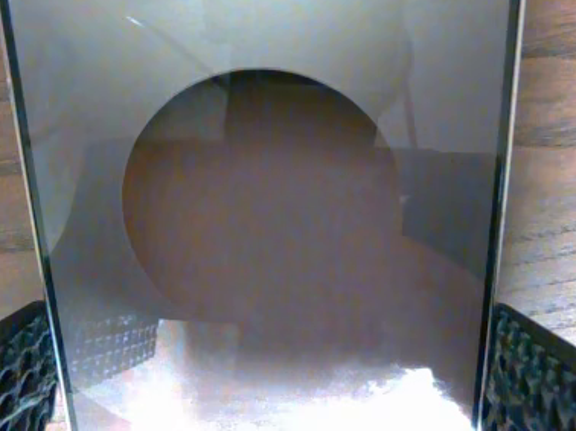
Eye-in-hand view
Operator: Is the phone near <262, 29> at a distance of less than 10 cm from the tips of the gripper fingers? Answer yes or no.
Robot: yes
